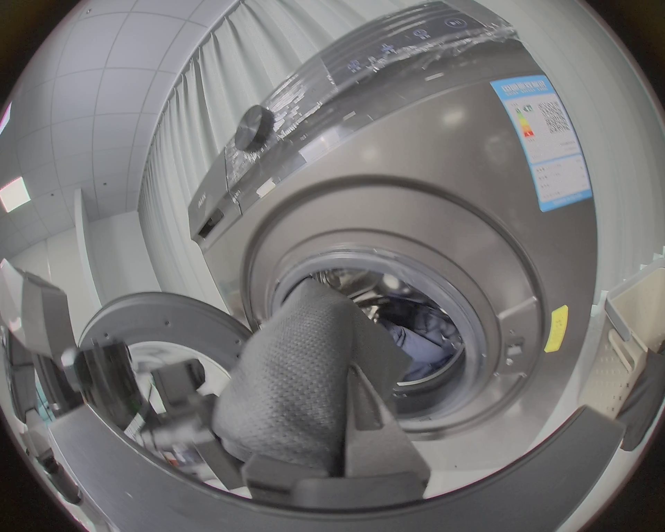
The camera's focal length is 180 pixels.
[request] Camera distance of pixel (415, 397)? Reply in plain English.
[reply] The depth of pixel (415, 397) is 25.8 cm.
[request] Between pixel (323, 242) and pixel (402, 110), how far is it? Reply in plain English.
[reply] From pixel (402, 110) to pixel (323, 242) it is 14.9 cm.
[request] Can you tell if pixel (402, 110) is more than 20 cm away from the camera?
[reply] nope
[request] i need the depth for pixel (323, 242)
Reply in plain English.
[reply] Pixel (323, 242) is at a depth of 20.2 cm.
